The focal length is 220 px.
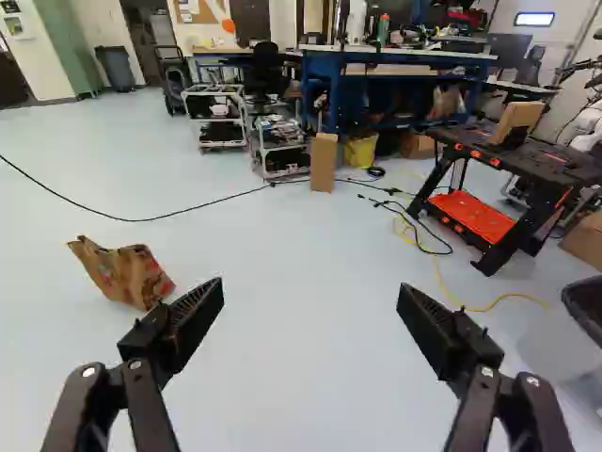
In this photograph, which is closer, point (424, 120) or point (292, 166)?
point (292, 166)

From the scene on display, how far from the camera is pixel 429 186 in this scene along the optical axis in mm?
1703

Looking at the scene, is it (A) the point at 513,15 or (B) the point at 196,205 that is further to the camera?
(A) the point at 513,15

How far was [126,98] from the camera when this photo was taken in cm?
519.9

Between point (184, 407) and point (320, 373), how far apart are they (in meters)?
0.528

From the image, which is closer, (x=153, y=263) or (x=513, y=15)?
(x=153, y=263)

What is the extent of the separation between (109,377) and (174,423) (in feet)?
3.294

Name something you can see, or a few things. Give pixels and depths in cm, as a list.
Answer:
- blue table (396,75): 198.2 cm
- bag (123,273): 108.1 cm
- cardboard box (322,163): 191.0 cm

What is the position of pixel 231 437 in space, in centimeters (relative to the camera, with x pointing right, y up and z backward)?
(-27.3, -70.2, -77.5)

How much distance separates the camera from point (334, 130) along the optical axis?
2.064 m

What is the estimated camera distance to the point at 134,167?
7.883ft

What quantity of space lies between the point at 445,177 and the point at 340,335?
2068 millimetres

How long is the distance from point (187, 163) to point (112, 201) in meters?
0.860

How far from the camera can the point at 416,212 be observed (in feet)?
5.917

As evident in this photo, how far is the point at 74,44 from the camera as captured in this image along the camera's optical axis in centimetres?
473.3

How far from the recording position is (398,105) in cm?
247.8

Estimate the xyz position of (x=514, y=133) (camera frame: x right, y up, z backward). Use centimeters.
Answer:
(114.9, 57.7, -124.0)

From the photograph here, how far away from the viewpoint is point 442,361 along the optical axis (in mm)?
121
